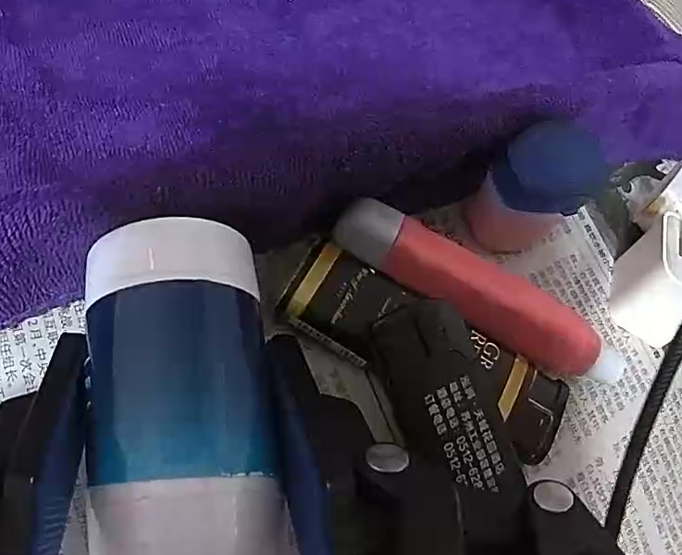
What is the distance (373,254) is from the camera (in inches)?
5.35

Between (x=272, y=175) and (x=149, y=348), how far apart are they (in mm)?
44

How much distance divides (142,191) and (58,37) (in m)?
0.09

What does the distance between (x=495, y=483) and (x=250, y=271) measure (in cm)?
6.8

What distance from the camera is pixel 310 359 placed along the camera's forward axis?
13.3cm

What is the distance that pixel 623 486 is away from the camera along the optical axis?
138 mm

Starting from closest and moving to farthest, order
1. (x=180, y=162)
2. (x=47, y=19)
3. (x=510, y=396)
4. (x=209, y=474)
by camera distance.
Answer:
(x=209, y=474) < (x=180, y=162) < (x=510, y=396) < (x=47, y=19)

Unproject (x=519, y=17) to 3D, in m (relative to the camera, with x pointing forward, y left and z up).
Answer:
(0.218, -0.083, 0.105)

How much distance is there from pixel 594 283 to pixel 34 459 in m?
0.16

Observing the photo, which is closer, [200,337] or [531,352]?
[200,337]

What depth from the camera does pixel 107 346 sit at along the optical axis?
91mm

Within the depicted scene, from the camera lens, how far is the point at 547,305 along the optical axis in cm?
13.9

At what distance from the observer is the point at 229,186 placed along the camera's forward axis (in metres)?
0.11

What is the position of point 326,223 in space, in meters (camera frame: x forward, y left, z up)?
(0.139, 0.004, 0.013)

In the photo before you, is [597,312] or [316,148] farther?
[597,312]

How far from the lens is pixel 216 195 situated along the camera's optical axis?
0.360 ft

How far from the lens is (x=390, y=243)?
5.32 inches
